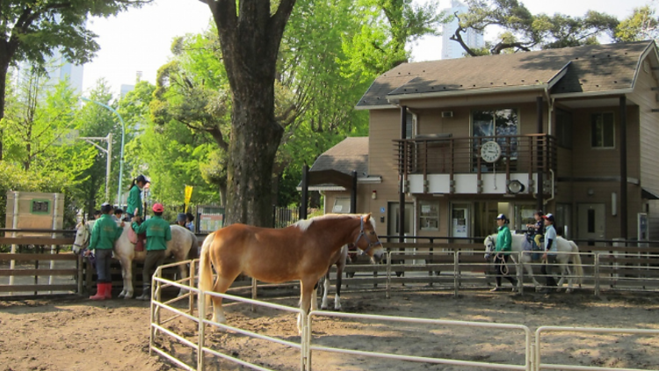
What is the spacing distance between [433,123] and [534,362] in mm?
19312

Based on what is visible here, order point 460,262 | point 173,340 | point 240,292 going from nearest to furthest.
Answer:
1. point 173,340
2. point 240,292
3. point 460,262

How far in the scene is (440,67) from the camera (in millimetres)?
25469

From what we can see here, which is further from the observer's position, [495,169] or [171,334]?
[495,169]

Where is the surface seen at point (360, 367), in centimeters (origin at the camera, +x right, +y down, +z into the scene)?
(38, 222, 739)

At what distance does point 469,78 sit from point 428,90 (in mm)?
1704

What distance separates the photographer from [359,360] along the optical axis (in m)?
7.86

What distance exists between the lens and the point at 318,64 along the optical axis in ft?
116

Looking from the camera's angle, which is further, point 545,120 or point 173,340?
point 545,120

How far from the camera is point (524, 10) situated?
4141 cm

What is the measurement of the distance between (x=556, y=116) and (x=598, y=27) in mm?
23336

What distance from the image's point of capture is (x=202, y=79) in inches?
1516

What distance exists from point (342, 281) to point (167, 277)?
13.0 feet

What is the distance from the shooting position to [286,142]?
36188mm

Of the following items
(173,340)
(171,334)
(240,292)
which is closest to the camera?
(171,334)

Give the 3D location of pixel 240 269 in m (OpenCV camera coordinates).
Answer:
(-1.35, 1.27, 9.19)

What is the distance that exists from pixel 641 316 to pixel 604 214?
1063 centimetres

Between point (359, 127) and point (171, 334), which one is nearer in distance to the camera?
point (171, 334)

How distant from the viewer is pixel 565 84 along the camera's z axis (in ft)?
68.5

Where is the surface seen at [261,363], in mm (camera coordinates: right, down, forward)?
(-832, 2175, 7426)

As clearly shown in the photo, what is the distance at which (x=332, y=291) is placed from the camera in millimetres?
14172

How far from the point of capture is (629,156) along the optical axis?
71.2 feet

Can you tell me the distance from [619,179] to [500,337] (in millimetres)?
13181
